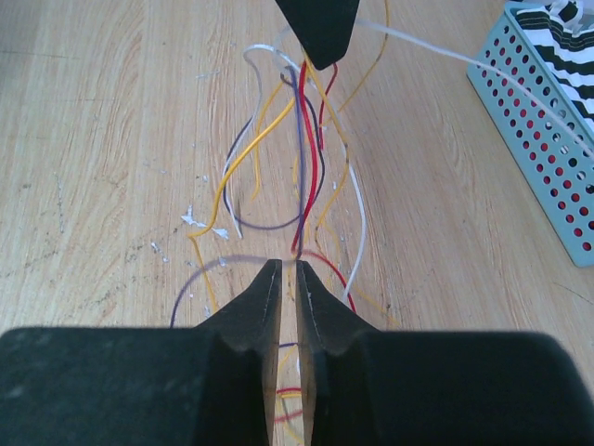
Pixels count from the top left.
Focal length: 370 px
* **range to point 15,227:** 25 cm
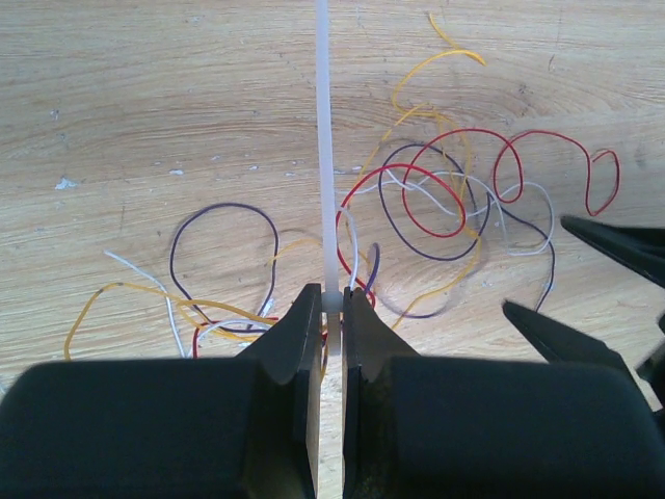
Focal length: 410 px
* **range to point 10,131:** 24 cm
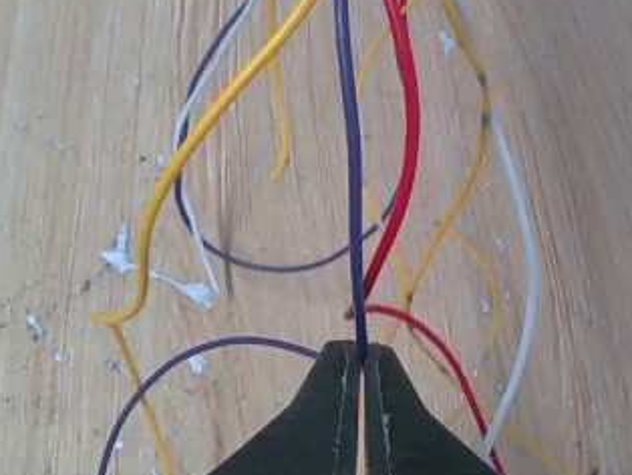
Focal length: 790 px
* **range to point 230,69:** 31 cm
